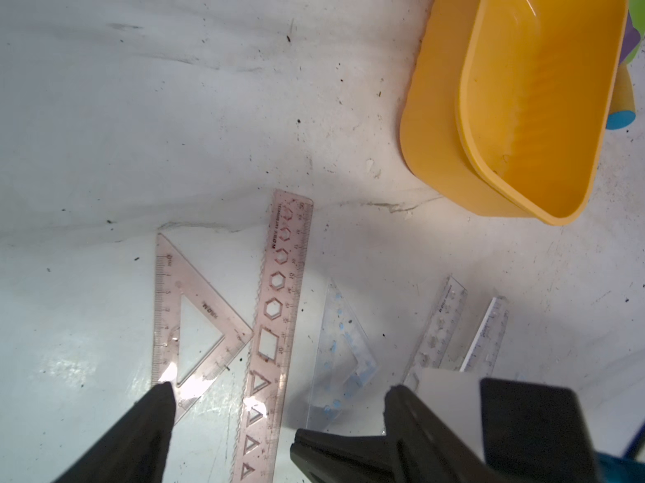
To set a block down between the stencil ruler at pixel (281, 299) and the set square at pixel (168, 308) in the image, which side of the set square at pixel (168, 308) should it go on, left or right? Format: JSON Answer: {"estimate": "right"}
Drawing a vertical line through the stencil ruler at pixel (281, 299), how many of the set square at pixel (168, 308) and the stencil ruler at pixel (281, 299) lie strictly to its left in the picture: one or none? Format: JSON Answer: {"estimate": "one"}
